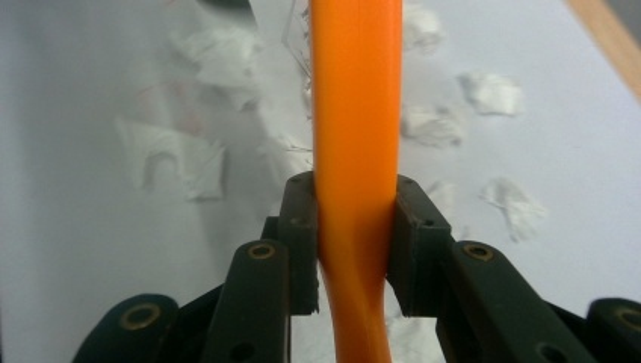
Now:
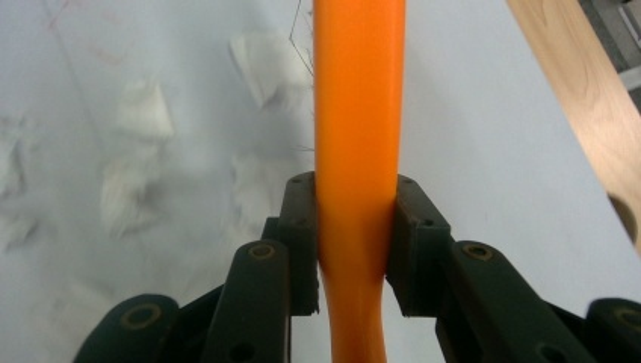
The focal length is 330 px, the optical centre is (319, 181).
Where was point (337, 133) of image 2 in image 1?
moved
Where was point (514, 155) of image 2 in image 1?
[592, 106]
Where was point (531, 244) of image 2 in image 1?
[617, 171]
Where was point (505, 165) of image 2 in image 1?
[587, 112]
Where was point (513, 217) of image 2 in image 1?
[599, 149]
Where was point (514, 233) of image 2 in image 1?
[602, 161]
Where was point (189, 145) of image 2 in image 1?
hidden
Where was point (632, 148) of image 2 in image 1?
out of view
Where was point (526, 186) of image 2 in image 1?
[606, 129]
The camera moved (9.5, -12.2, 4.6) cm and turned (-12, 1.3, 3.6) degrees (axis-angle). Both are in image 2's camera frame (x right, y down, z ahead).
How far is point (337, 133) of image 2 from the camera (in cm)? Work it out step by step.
Match in image 1: it moved, so can't triangulate
Depth ≈ 8.2 cm
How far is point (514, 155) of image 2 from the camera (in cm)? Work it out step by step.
Match in image 1: (592, 106)
Lens distortion: small
Without the rotation = (592, 106) rotated by (12, -1.3, -3.6) degrees = (593, 12)
Shift in y = 12 - 155 = -143 px
Pixels from centre = 12 - 181 = -169 px
Depth = (focal length * move down - pixels from centre * move ahead) / shift = (330 * (-12.2) - (-169) * 4.6) / (-143) = (-4026 - (-777.4)) / (-143) = -3248.6 / (-143) = 22.7 cm
